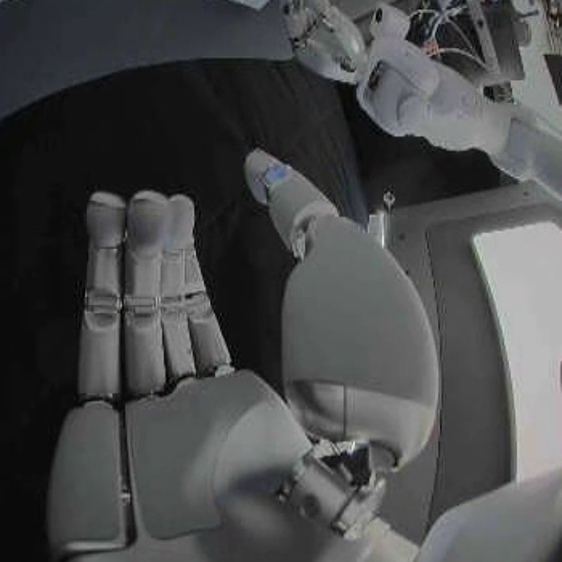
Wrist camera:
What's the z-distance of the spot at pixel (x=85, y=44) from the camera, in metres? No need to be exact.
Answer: From where the picture was taken, the spot at pixel (x=85, y=44) is about 0.10 metres away.
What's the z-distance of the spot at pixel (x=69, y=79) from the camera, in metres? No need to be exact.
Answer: From where the picture was taken, the spot at pixel (x=69, y=79) is about 0.12 metres away.
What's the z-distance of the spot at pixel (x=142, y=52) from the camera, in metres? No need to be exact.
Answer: From where the picture was taken, the spot at pixel (x=142, y=52) is about 0.19 metres away.
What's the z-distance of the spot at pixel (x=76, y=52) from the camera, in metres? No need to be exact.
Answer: From where the picture was taken, the spot at pixel (x=76, y=52) is about 0.10 metres away.
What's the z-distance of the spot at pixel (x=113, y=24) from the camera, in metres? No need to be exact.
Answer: From where the picture was taken, the spot at pixel (x=113, y=24) is about 0.11 metres away.
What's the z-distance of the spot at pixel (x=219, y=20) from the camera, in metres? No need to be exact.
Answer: From where the picture was taken, the spot at pixel (x=219, y=20) is about 0.23 metres away.
